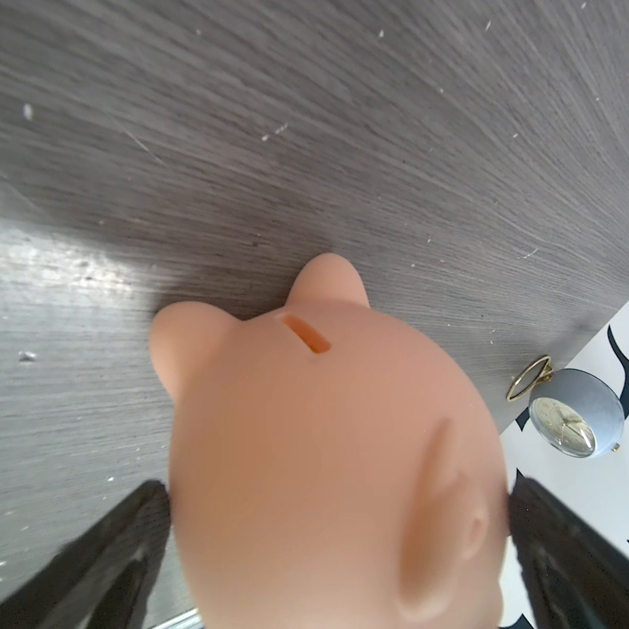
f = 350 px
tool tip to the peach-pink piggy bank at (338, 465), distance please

1 in in a straight line.

